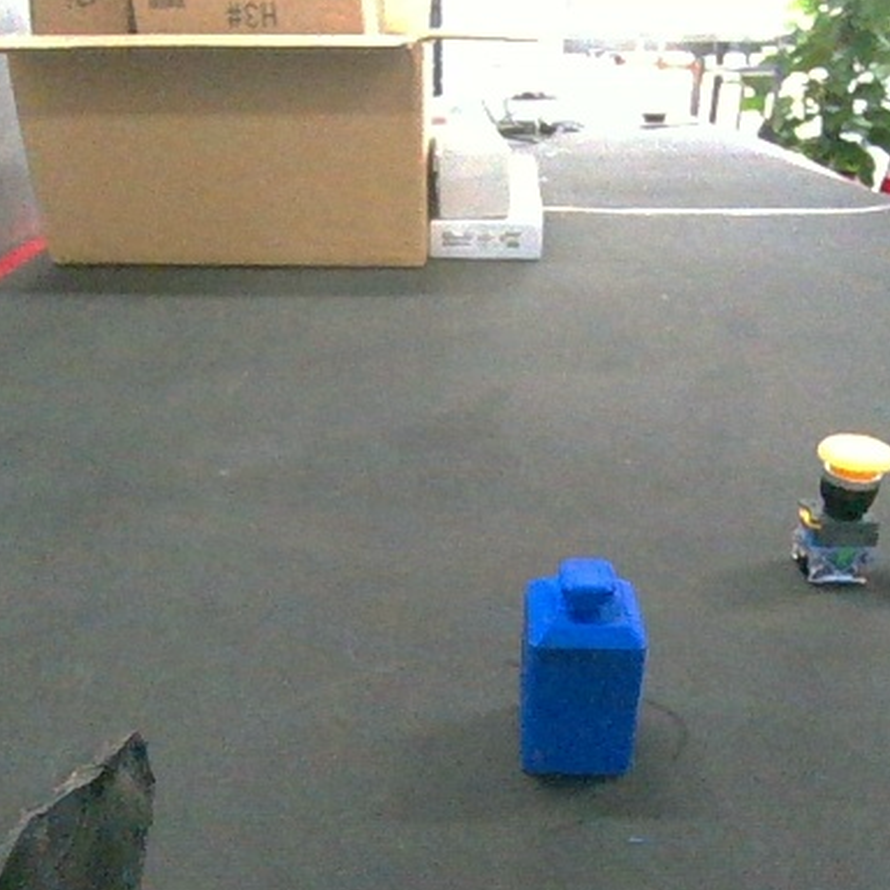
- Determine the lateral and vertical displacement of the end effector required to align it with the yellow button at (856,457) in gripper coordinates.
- Right by 8.1 in and down by 5.3 in
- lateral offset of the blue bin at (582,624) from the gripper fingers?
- Right by 1.8 in
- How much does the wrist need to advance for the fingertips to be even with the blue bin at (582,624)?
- 8.9 in
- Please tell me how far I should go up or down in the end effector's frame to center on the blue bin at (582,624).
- Down by 5.5 in
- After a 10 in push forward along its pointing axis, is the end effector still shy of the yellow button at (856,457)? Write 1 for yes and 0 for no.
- 1
